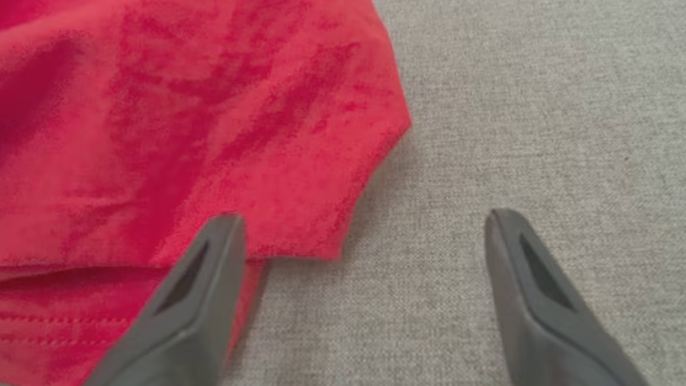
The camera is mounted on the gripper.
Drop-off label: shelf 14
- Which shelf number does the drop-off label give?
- Shelf 14
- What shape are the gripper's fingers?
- They are long and narrow, tapering toward rounded tips.
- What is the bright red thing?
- It is a piece of red fabric with stitched seams, probably a garment.
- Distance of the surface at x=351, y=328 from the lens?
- 14.8 cm.
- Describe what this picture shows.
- A gripper with two dark gray fingers is held over a gray woven surface, with a piece of red cloth lying on the left.
